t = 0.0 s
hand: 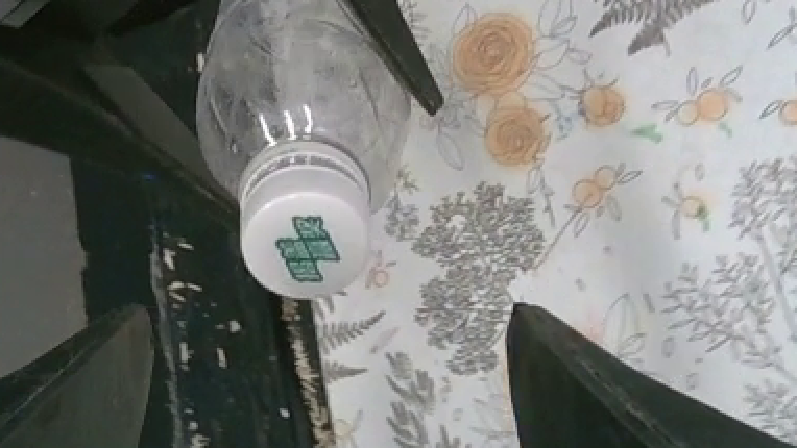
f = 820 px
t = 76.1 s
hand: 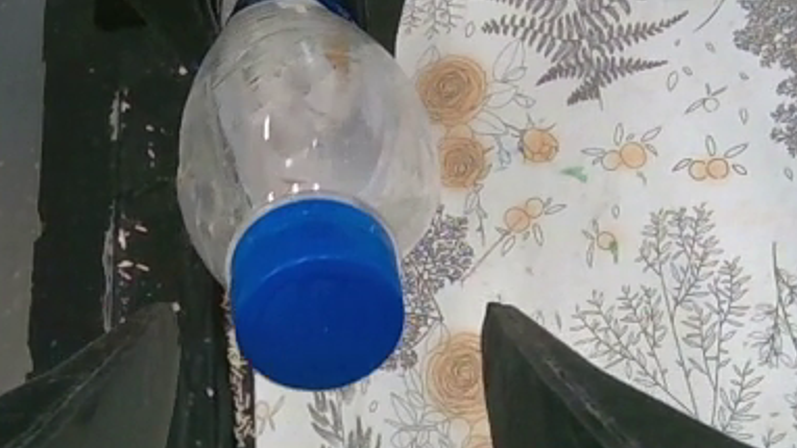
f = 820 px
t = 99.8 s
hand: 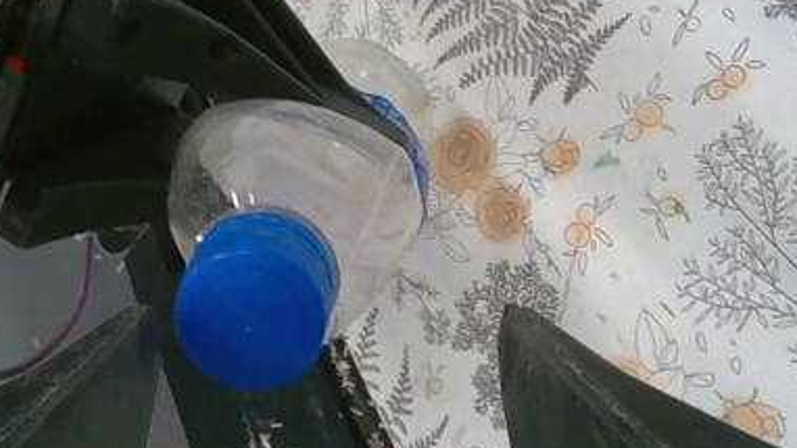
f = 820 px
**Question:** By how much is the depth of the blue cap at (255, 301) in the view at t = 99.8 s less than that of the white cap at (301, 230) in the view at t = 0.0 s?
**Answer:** 3.1 cm

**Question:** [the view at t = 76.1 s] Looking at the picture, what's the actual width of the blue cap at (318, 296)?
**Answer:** 2.8 cm

